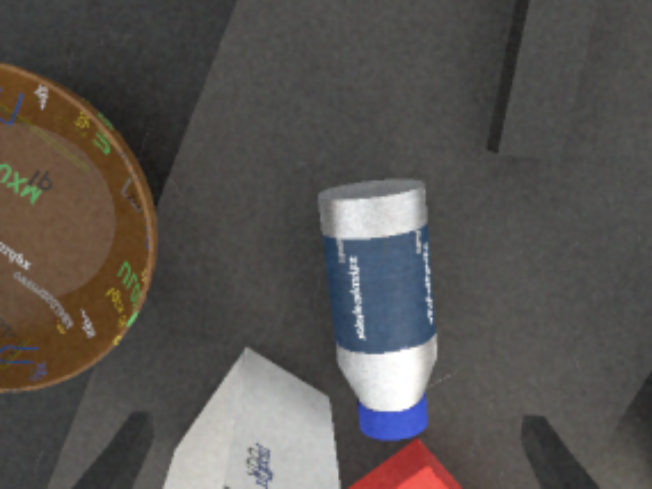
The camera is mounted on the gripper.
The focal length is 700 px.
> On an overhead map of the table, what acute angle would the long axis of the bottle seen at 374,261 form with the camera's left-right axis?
83 deg
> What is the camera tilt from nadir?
13 deg
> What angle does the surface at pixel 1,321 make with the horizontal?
45 deg
